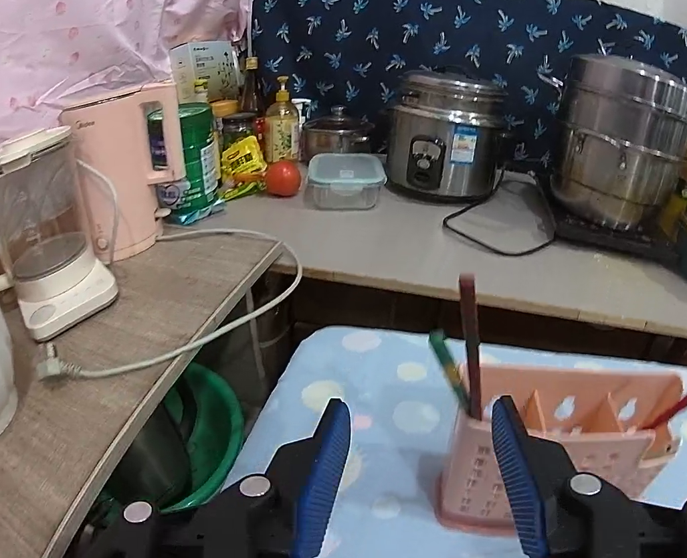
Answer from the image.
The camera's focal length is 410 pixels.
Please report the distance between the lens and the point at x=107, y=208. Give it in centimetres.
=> It's about 52.1 cm away.
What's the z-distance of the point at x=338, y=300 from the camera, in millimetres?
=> Somewhere near 712 mm.
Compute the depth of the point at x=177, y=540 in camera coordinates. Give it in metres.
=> Somewhere near 0.068 m.
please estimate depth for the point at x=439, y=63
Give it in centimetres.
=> 92.4 cm or so.
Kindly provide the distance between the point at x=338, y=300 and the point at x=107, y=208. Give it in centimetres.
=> That's roughly 41.3 cm.
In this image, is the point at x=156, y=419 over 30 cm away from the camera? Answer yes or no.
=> yes
